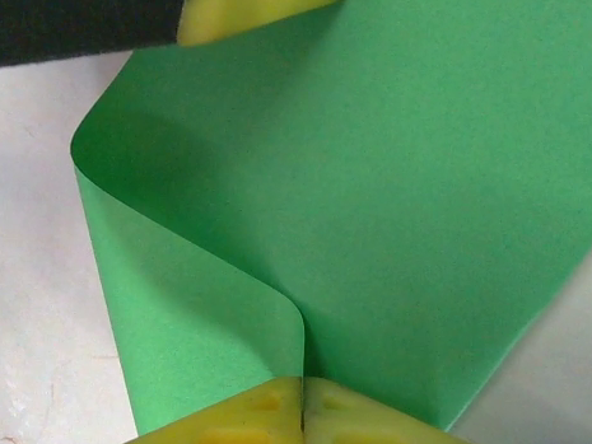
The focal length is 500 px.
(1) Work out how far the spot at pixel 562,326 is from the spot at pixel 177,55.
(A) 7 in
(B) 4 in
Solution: B
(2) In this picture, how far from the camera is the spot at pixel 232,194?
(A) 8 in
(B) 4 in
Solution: B
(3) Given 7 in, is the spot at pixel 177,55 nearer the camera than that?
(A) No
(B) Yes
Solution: B
